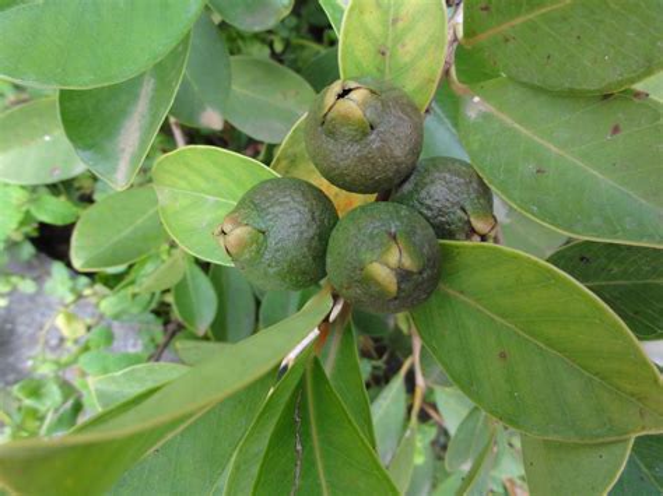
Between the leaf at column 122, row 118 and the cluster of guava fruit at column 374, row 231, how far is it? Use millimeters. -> 119
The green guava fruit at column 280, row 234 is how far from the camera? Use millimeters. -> 243
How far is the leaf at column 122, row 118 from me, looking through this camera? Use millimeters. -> 310
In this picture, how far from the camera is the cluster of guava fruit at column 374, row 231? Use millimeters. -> 231
